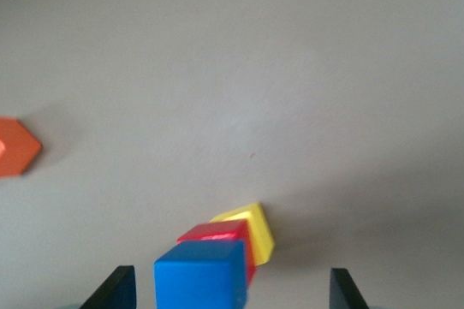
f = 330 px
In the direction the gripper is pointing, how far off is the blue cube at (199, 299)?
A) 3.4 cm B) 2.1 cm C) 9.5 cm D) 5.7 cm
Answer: A) 3.4 cm
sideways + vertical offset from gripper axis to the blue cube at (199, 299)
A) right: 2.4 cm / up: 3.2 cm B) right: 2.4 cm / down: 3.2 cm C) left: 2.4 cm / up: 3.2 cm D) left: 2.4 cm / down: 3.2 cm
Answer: D) left: 2.4 cm / down: 3.2 cm
